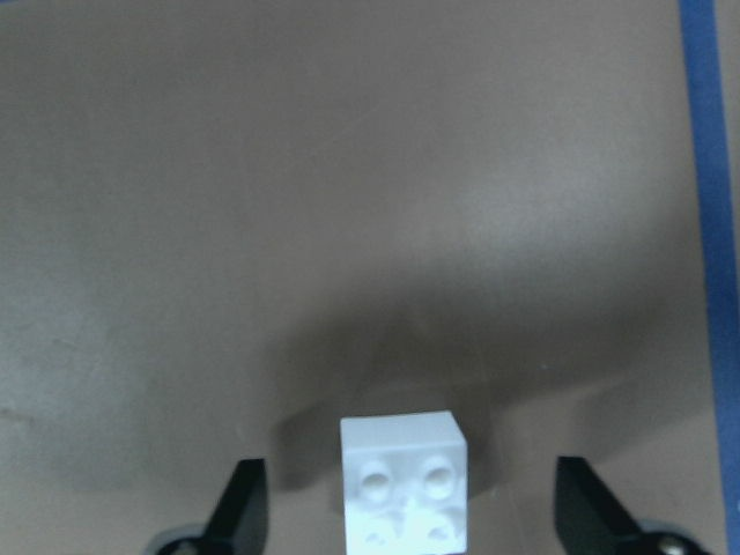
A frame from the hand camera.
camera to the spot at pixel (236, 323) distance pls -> about 5.9 inches
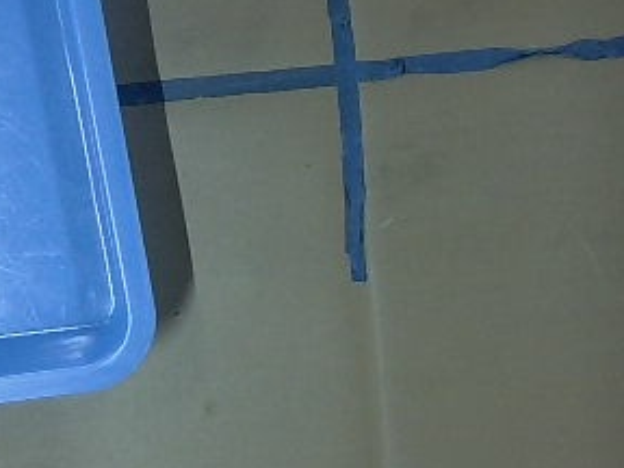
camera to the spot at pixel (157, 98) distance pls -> about 18.5 inches
